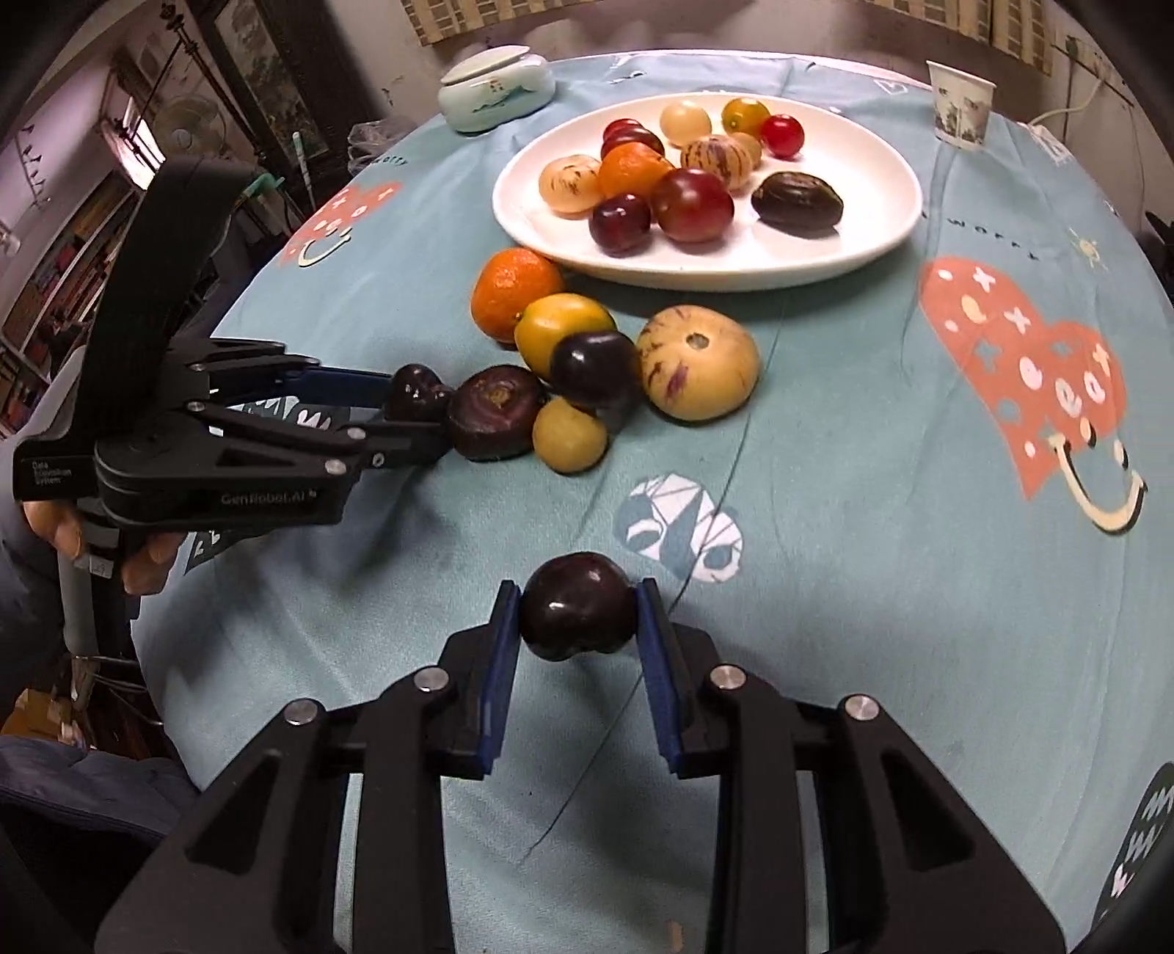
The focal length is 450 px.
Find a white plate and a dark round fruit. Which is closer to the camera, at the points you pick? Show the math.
White plate: pixel (878, 187), depth ≈ 17.9 cm
Dark round fruit: pixel (577, 601), depth ≈ 11.1 cm
Comparison: 11.1 < 17.9
Answer: dark round fruit
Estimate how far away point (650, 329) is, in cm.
15.5
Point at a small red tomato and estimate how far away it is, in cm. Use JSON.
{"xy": [642, 133], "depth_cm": 21.0}
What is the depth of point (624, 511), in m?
0.159
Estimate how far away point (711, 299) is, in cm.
18.8
